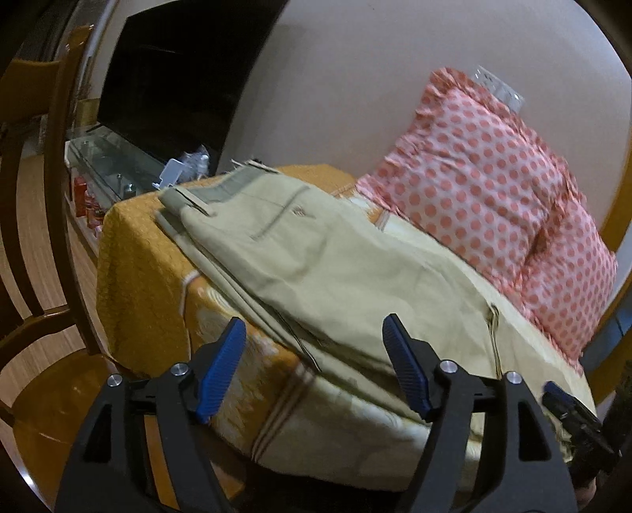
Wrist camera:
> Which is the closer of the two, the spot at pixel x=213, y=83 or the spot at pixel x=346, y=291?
the spot at pixel x=346, y=291
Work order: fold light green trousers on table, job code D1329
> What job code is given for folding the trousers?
D1329
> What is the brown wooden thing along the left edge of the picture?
A wooden chair
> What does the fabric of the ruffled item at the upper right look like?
It is pale pink with darker pinkish-red polka dots.
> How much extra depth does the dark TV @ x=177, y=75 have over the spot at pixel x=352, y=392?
42.7cm
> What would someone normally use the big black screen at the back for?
Watching shows or videos
